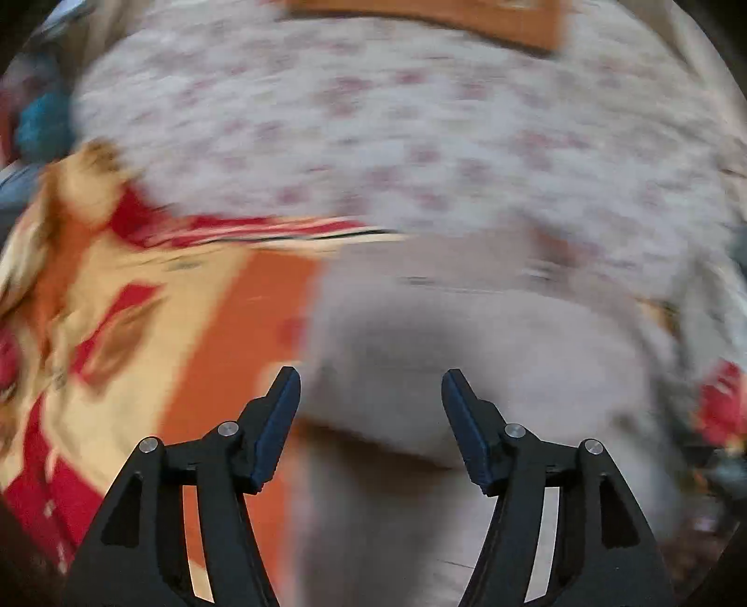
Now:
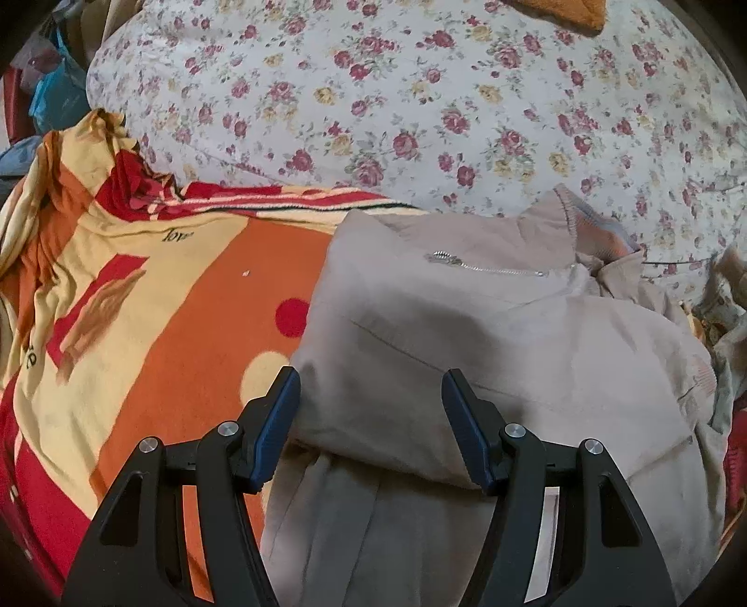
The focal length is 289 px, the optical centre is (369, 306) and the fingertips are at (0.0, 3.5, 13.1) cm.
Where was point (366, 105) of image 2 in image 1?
[349, 141]
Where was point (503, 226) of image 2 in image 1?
[477, 246]
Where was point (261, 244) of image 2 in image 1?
[265, 271]
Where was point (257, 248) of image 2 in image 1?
[261, 274]
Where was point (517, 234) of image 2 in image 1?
[489, 253]
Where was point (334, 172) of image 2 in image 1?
[322, 203]
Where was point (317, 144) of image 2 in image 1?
[306, 178]
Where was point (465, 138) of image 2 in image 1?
[439, 168]
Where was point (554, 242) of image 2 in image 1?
[522, 260]
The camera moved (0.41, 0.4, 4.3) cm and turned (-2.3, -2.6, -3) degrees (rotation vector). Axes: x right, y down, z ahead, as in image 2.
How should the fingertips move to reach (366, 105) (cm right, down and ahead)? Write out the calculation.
Match in image 1: (349, 141)
Lens distortion: too large to triangulate
Depth ≈ 24.1 cm
Right of the camera ≈ -0.4 cm
Down from the camera ≈ -20.3 cm
From the fingertips = (right, down, depth) − fingertips = (-0.4, -20.3, 24.1) − (0.0, 3.5, 13.1) = (-0.4, -23.8, 11.0) cm
Between the fingers? no
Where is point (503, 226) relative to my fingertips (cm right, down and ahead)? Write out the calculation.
Match in image 1: (477, 246)
Lens distortion: too large to triangulate
Depth ≈ 24.5 cm
Right of the camera ≈ 12.7 cm
Down from the camera ≈ -7.5 cm
From the fingertips = (right, down, depth) − fingertips = (12.7, -7.5, 24.5) − (0.0, 3.5, 13.1) = (12.7, -11.0, 11.4) cm
Between the fingers? no
